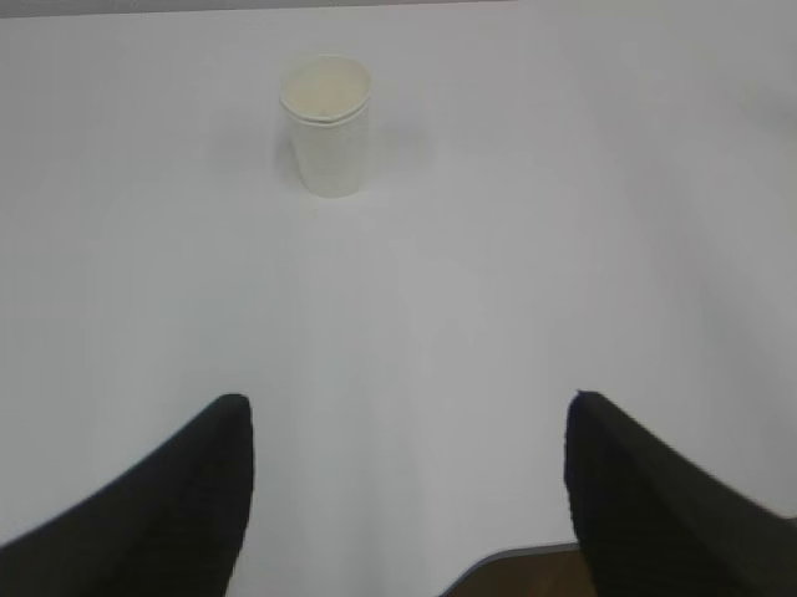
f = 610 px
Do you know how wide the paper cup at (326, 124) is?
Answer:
Roughly 5.8 centimetres.
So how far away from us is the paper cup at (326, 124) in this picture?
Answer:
Roughly 42.3 centimetres.
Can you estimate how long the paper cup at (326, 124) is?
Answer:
Roughly 10.5 centimetres.
